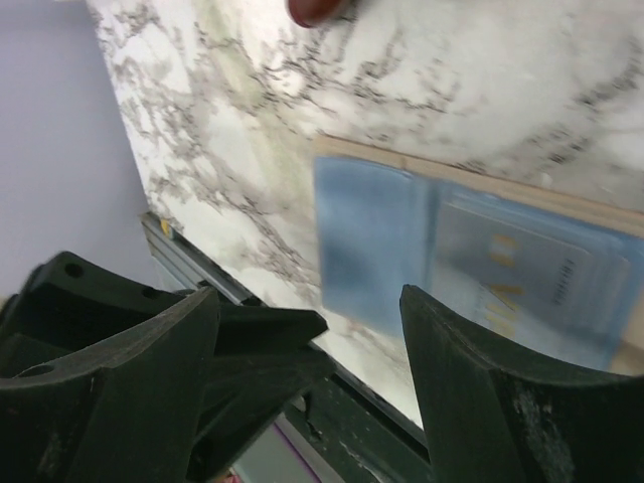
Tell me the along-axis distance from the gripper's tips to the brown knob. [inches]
about 3.5 inches

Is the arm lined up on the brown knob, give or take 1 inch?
no

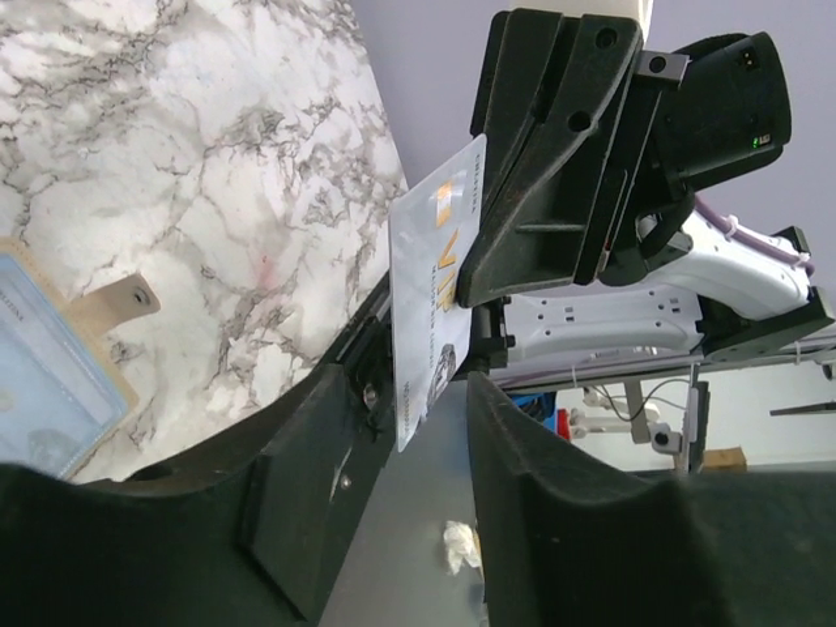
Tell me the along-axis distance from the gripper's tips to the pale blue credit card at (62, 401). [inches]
about 1.6 inches

